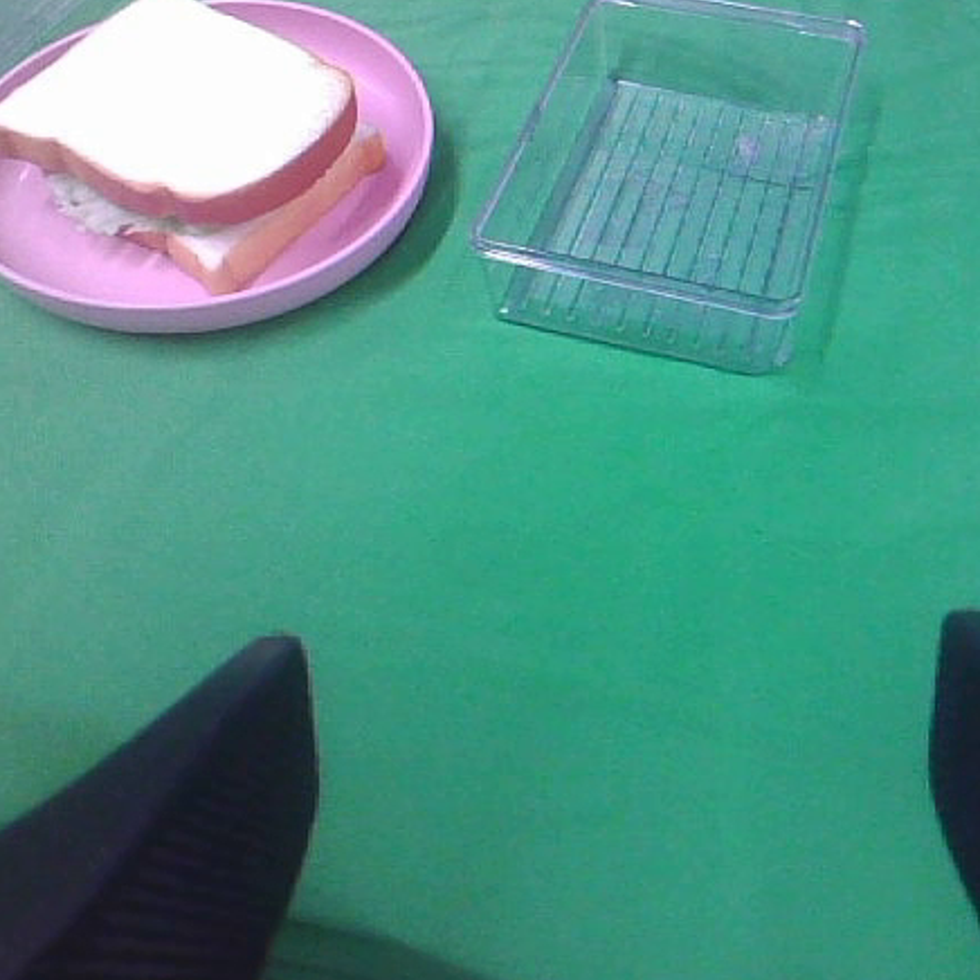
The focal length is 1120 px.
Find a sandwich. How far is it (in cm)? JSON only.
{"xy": [189, 135], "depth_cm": 46.3}
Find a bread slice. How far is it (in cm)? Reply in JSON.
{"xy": [230, 255], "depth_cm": 46.6}
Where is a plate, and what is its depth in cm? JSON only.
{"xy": [100, 282], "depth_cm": 47.1}
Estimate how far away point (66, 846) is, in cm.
7.8
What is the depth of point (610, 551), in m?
0.41
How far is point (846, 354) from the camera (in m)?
0.47
